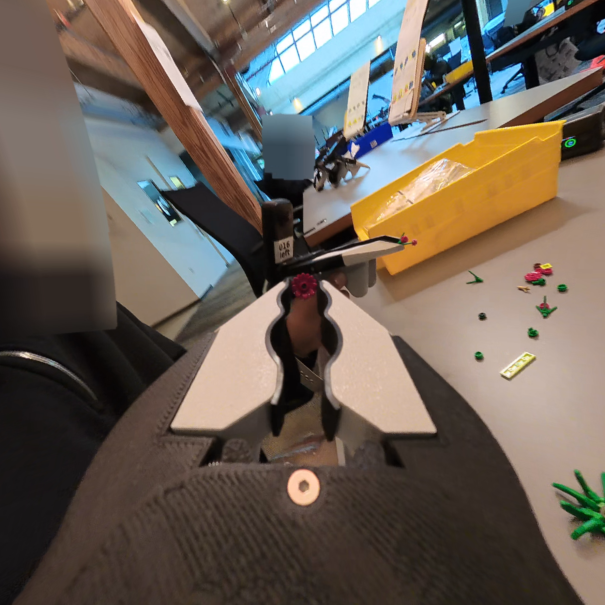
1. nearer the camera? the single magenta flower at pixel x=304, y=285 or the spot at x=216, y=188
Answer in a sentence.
The single magenta flower at pixel x=304, y=285 is the nearer one.
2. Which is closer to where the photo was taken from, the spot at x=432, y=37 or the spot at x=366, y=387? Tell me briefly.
the spot at x=366, y=387
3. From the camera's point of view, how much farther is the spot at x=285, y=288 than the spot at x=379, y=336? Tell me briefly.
2.8 centimetres.
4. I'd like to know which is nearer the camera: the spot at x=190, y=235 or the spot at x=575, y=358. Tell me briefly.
The spot at x=575, y=358, it seems.
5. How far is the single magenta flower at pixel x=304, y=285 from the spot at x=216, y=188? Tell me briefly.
Roughly 186.5 centimetres.
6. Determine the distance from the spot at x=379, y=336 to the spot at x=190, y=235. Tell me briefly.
approx 532.7 centimetres
